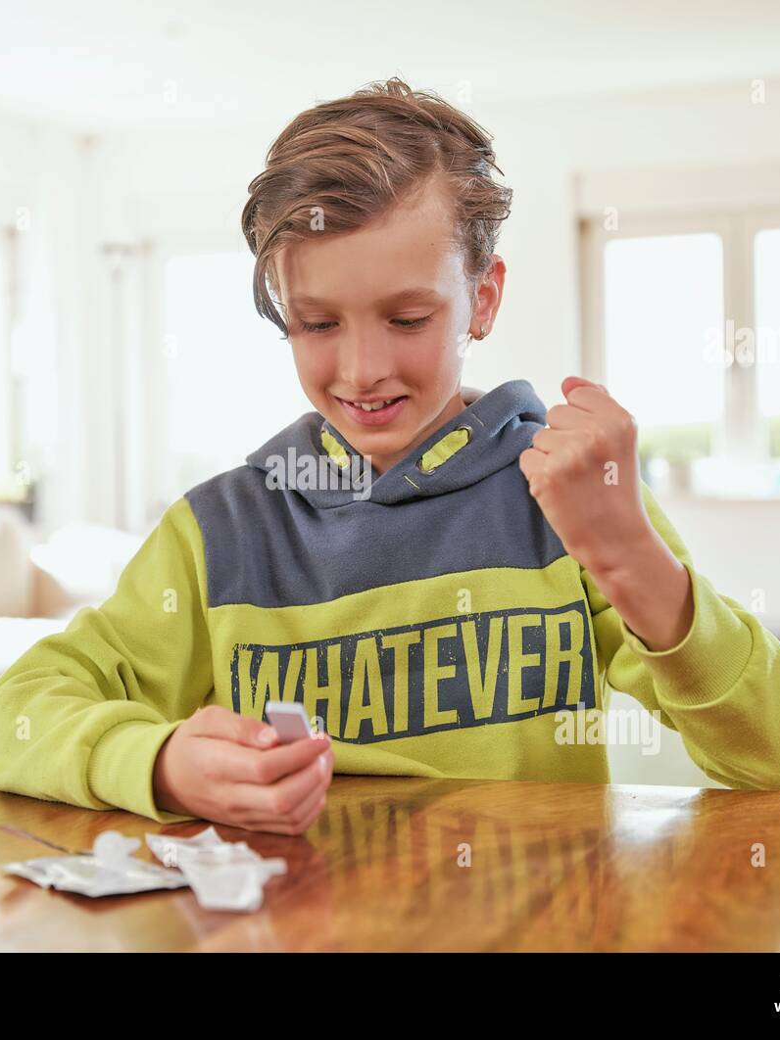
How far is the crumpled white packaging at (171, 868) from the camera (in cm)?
78.8
